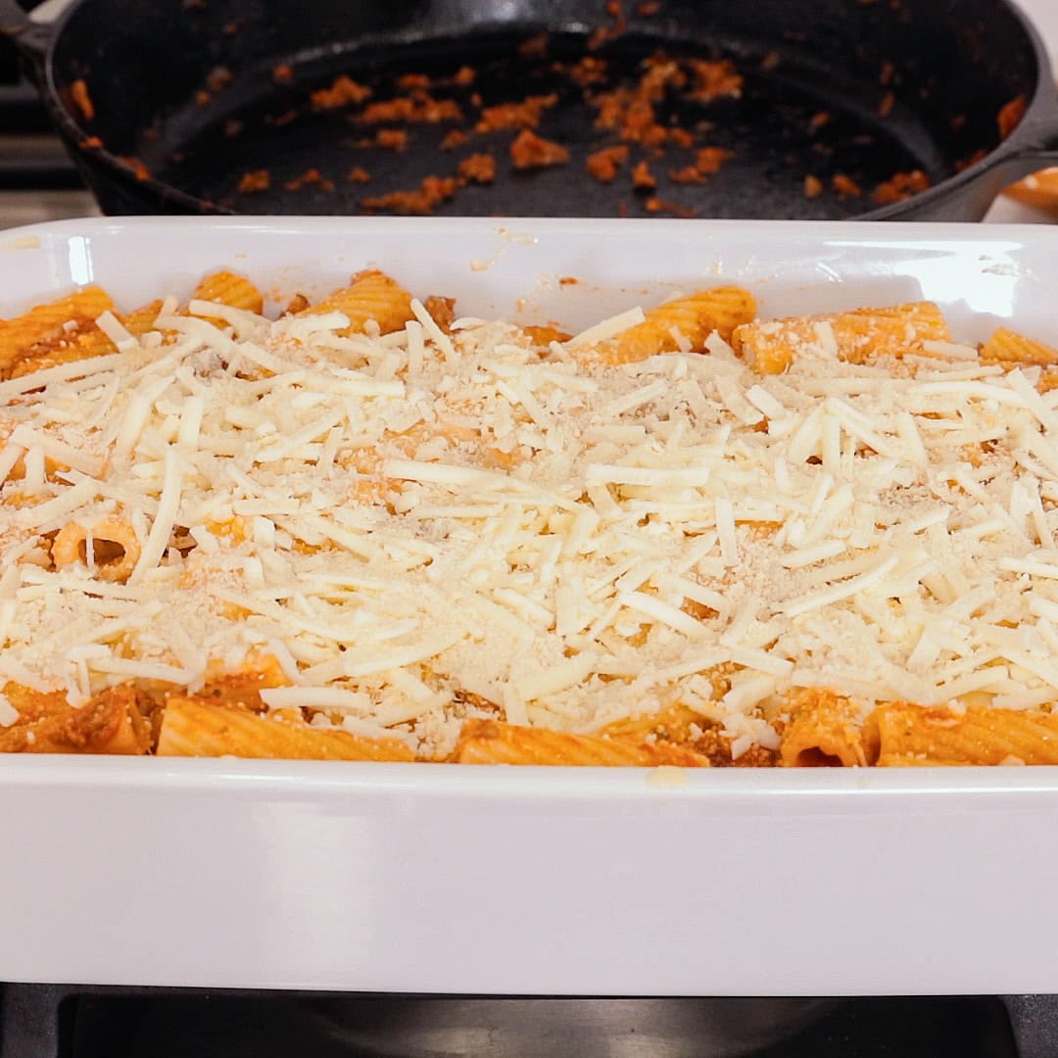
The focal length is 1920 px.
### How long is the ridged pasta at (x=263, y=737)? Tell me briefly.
Roughly 4.8 cm at its longest.

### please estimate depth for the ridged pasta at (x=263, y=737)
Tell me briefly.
Its depth is about 36.3 cm.

